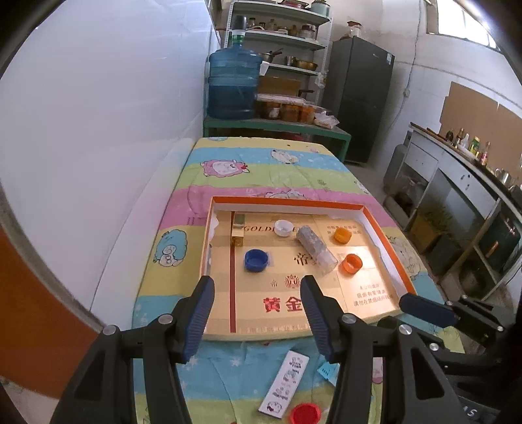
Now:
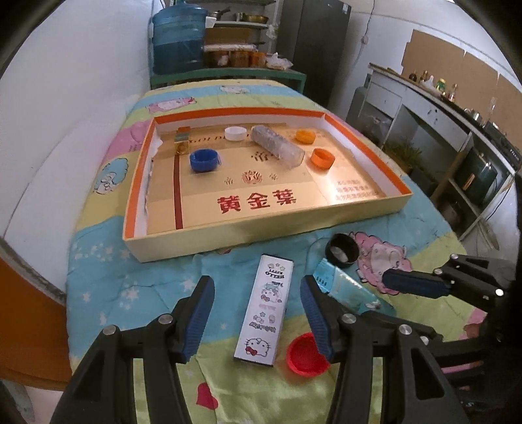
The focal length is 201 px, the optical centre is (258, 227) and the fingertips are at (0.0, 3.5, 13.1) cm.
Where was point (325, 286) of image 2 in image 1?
[327, 376]
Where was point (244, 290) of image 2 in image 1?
[273, 371]
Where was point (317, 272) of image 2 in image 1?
[324, 366]
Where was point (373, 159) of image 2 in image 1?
[394, 260]
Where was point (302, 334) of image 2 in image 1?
[304, 402]
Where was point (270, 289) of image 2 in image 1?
[290, 374]
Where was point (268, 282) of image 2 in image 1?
[289, 369]
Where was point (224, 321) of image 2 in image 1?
[256, 388]
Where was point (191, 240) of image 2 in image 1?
[241, 332]
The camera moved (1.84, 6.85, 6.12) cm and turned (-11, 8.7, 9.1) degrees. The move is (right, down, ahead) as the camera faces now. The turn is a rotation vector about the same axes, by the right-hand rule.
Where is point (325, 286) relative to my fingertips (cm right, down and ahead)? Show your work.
Same point in image 1: (327, 376)
Lens distortion: too large to triangulate
Estimated depth ≈ 13.7 cm
Right of the camera ≈ 4.9 cm
Down from the camera ≈ 4.3 cm
Offset = (right, down, depth) − fingertips = (4.9, 4.3, 13.7) − (0.0, 3.5, 13.1) = (4.9, 0.8, 0.6) cm
Would the fingertips close on that exact spot? maybe
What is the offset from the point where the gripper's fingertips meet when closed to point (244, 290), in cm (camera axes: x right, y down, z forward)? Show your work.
Same point in image 1: (273, 371)
Lens distortion: too large to triangulate
Estimated depth ≈ 13.6 cm
Right of the camera = (x − centre x) × depth ÷ focal length = (244 − 258) × 13.6 ÷ 201 = -0.9 cm
Down from the camera = (y − centre y) × depth ÷ focal length = (290 − 227) × 13.6 ÷ 201 = 4.3 cm
Offset = (right, down, depth) − fingertips = (-0.9, 4.3, 13.6) − (0.0, 3.5, 13.1) = (-0.9, 0.8, 0.5) cm
Would the fingertips close on that exact spot? maybe
